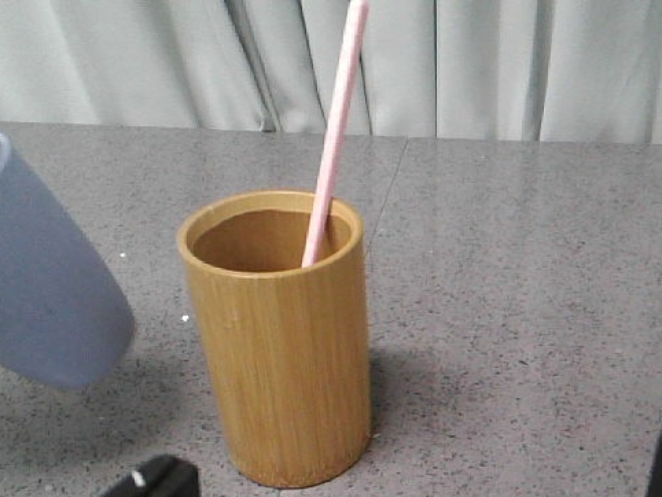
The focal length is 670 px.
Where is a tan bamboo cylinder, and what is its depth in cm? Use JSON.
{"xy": [283, 326], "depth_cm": 28.7}
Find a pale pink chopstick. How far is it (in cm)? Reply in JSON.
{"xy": [323, 181], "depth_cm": 31.1}
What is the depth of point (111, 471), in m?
0.36
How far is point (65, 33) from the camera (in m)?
0.71
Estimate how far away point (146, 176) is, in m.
0.66
